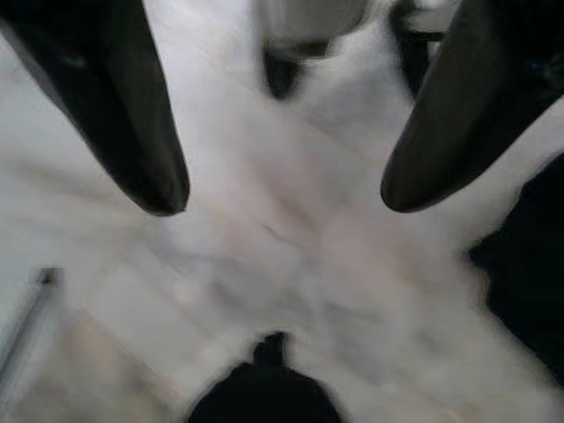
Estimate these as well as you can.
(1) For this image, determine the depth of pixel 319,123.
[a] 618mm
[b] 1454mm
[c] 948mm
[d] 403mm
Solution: [a] 618mm
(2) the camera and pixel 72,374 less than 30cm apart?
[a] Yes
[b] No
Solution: [b] No
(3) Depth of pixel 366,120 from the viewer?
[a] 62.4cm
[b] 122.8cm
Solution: [a] 62.4cm
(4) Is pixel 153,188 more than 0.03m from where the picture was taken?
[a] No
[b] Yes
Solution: [b] Yes
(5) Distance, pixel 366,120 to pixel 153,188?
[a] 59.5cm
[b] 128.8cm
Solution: [a] 59.5cm
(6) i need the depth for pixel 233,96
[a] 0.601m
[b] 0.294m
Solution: [a] 0.601m
